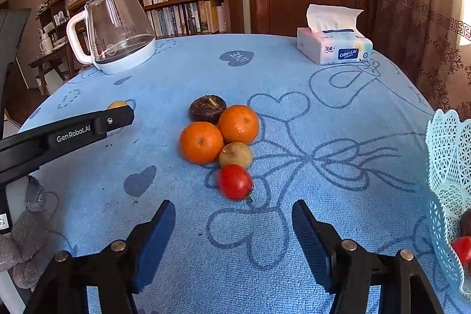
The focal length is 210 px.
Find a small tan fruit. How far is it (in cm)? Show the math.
Pixel: (236, 156)
Edge pixels: (219, 154), (252, 155)
Span in pixels = sqrt((252 - 219)^2 + (155 - 154)^2) = 33 px
Real span: about 2.8 cm
Distance from the camera = focal length * real span / span in pixels = 210 * 2.8 / 33 = 17.8 cm
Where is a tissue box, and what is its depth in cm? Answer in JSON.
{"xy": [334, 46], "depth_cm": 29.8}
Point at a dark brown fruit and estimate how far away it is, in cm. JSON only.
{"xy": [207, 108], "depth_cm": 22.3}
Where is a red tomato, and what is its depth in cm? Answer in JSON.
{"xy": [234, 182], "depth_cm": 15.4}
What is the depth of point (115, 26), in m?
0.339
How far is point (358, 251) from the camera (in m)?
0.065
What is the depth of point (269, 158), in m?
0.191
